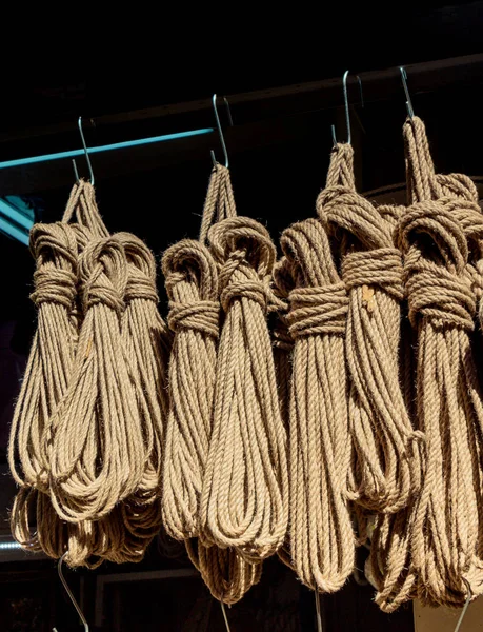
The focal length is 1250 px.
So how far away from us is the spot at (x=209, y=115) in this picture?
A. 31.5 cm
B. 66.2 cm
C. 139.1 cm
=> C
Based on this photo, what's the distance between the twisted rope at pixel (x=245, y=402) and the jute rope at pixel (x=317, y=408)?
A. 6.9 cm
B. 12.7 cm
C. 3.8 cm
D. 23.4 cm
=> A
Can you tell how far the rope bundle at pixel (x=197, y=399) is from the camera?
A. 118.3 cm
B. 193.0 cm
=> A
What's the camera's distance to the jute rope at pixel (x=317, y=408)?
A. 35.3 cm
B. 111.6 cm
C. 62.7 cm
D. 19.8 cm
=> B
